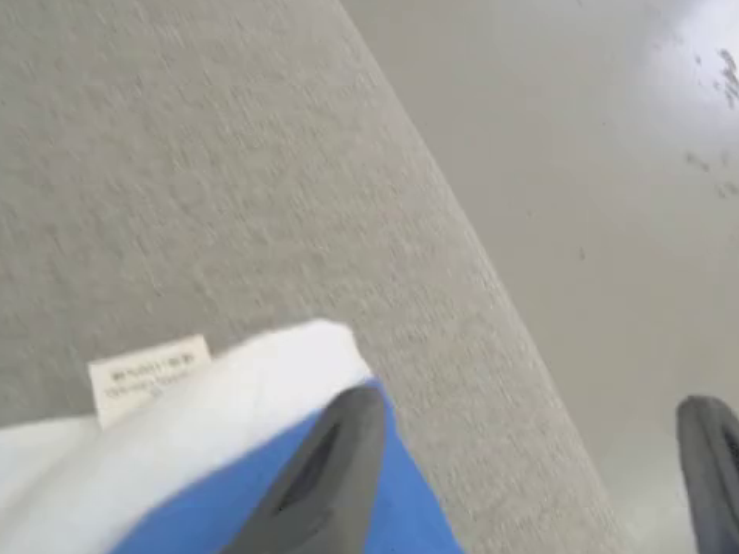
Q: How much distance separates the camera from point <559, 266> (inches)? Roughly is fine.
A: 31 in
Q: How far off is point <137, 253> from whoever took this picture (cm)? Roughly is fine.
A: 22 cm
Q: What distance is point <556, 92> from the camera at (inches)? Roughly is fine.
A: 36 in
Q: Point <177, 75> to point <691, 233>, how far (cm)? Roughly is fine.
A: 75 cm
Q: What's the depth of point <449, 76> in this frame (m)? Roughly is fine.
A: 0.88 m
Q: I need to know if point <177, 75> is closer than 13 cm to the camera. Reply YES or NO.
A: NO
